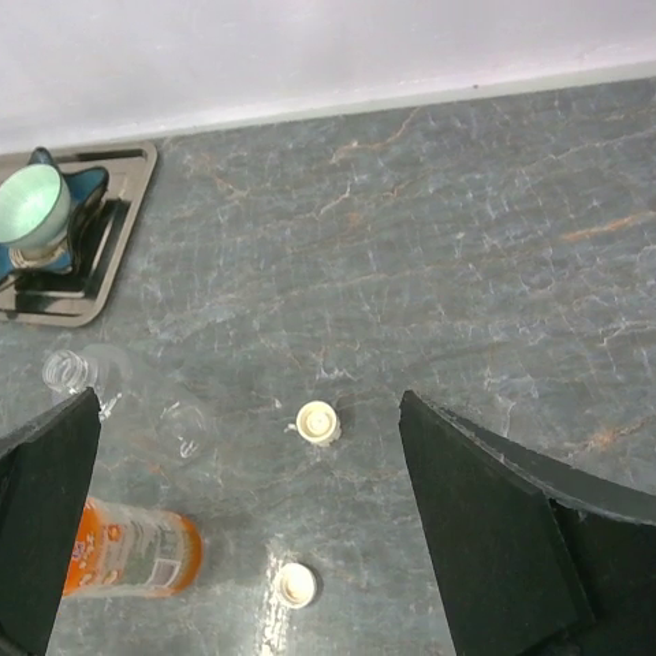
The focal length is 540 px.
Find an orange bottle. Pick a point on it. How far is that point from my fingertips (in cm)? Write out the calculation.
Where the fingertips would meet: at (248, 403), depth ≈ 14.9 cm
Orange bottle: at (129, 550), depth ≈ 34.8 cm
Ahead = object depth - fingertip depth = 34.8 - 14.9 = 19.9 cm
Right of the fingertips ≈ -8.1 cm
Down from the fingertips ≈ 12.4 cm
Total distance = sqrt(ahead^2 + right^2 + down^2) = sqrt(19.9^2 + (-8.1)^2 + 12.4^2) = 24.8 cm
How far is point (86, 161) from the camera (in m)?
0.715
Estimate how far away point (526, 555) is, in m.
0.081
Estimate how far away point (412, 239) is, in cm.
49.2
